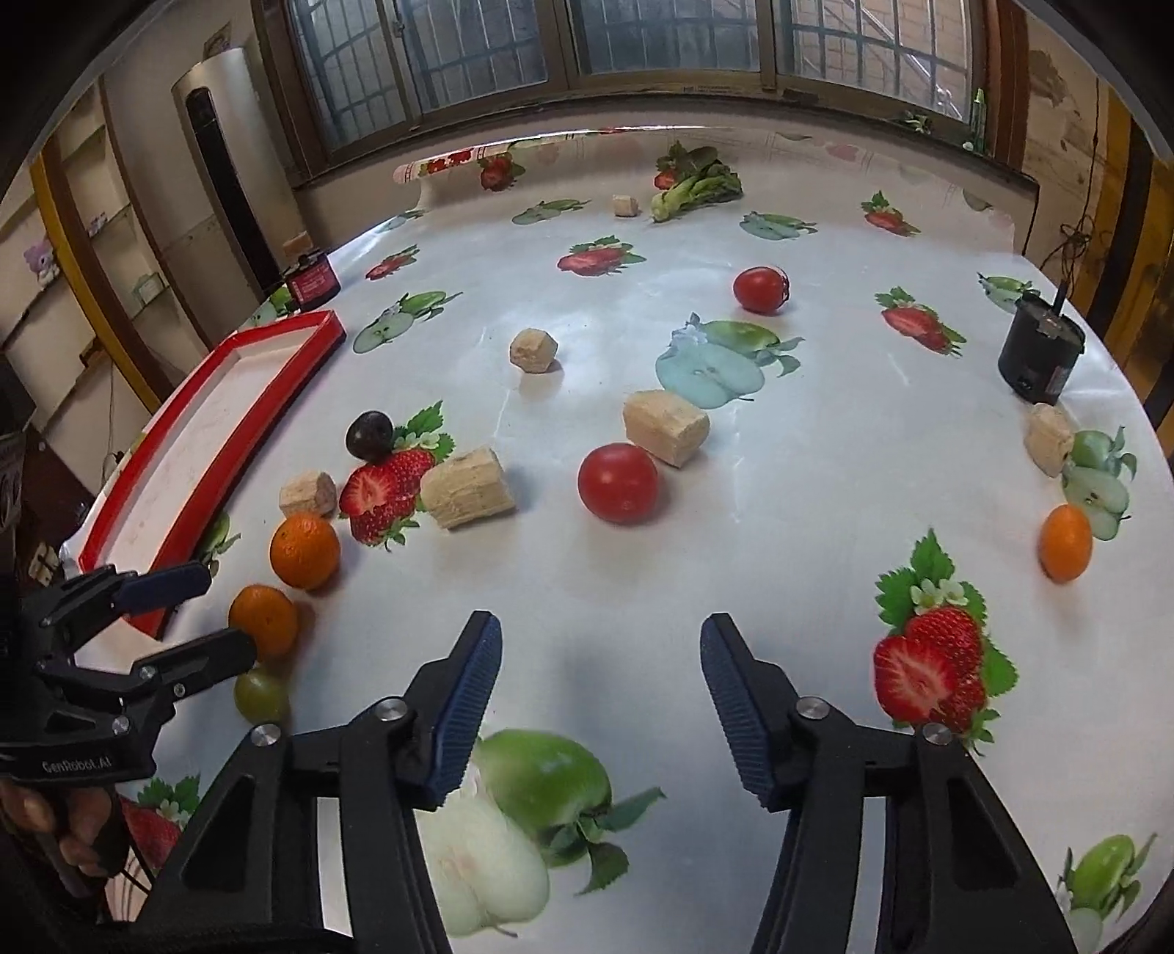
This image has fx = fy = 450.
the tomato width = 1.3 in
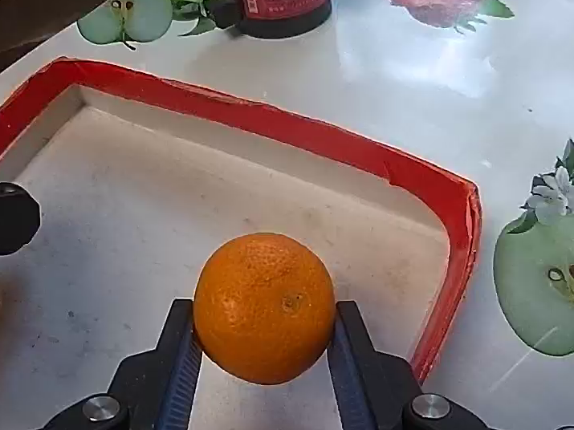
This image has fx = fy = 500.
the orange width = 1.3 in
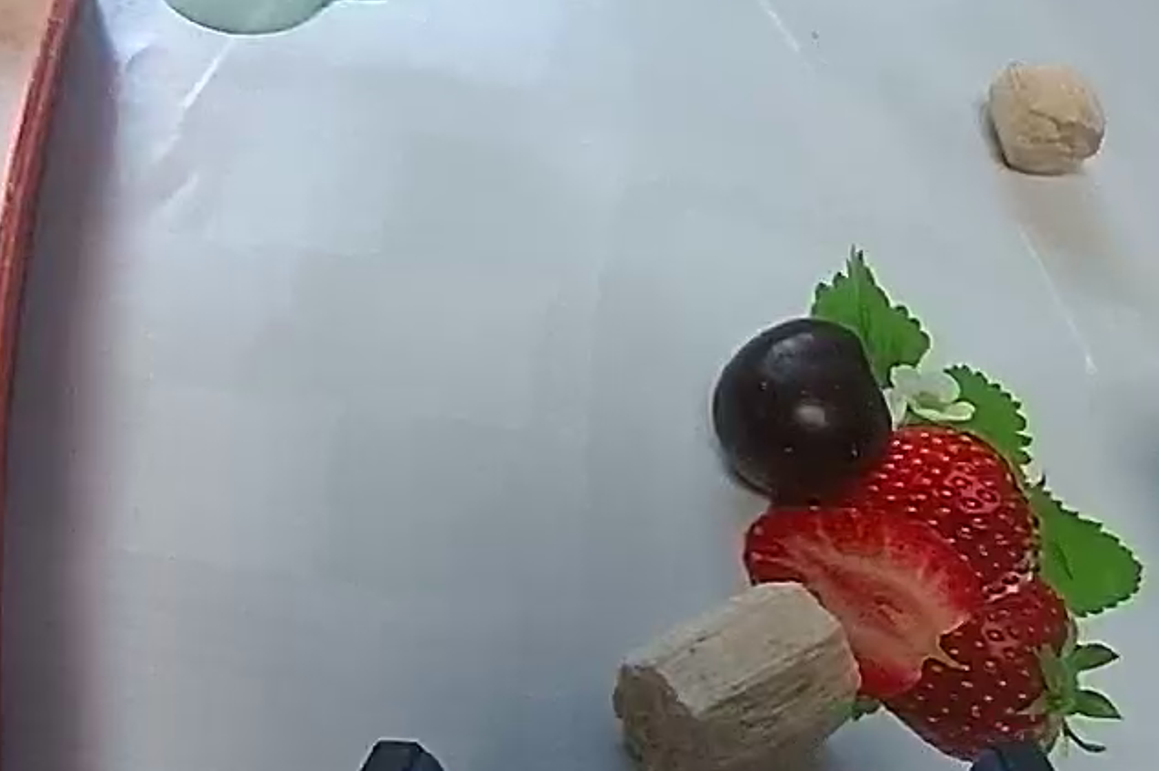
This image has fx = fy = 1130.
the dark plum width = 1.0 in
